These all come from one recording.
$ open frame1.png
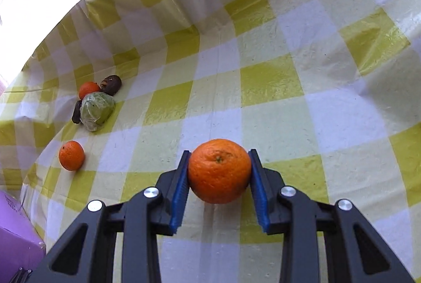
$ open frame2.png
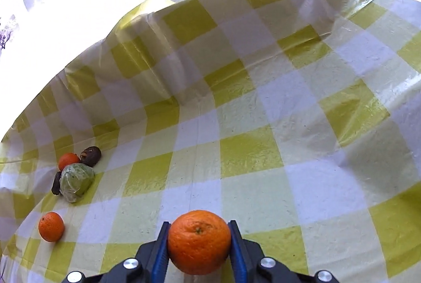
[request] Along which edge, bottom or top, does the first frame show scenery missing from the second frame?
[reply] bottom
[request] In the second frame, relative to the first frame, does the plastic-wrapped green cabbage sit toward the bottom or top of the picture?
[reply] bottom
